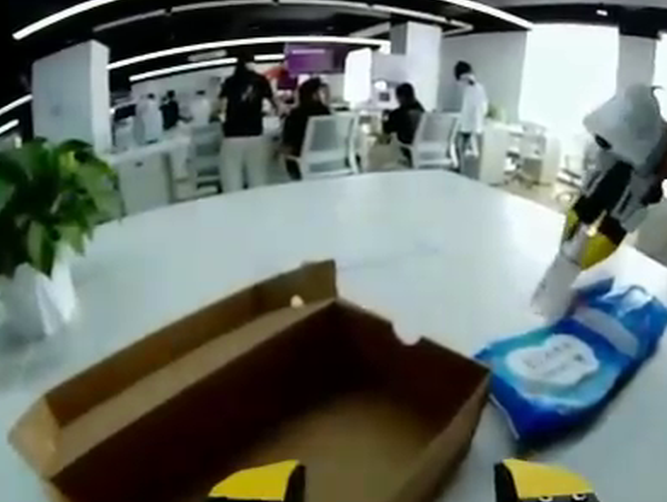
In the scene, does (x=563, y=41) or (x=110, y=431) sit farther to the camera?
(x=563, y=41)

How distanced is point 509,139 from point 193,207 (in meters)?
4.301

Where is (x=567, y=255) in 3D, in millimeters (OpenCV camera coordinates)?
(244, -3, 326)

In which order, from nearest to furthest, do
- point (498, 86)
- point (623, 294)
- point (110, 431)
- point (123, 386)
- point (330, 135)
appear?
1. point (110, 431)
2. point (123, 386)
3. point (623, 294)
4. point (330, 135)
5. point (498, 86)

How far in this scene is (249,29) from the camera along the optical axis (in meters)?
5.706

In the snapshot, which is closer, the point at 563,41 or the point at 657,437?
the point at 657,437

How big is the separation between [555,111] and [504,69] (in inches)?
51.87

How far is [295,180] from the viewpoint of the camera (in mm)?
2866

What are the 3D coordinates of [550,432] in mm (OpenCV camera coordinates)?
(177, 149, 233)

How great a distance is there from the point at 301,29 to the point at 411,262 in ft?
23.117

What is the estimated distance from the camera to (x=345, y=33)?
21.412 ft

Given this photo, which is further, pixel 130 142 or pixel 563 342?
pixel 130 142

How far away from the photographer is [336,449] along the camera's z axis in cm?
26.3

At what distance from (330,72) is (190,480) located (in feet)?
11.704

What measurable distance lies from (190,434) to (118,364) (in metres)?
0.145

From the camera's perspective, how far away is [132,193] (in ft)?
9.100

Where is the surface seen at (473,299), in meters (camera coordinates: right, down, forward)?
(0.191, 0.065, 0.467)

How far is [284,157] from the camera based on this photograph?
113.36 inches

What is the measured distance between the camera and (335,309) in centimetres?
31.6

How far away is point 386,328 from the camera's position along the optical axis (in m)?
0.280

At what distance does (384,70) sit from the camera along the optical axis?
3766mm

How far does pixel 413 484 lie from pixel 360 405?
0.142 m

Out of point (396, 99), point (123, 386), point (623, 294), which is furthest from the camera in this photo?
point (396, 99)
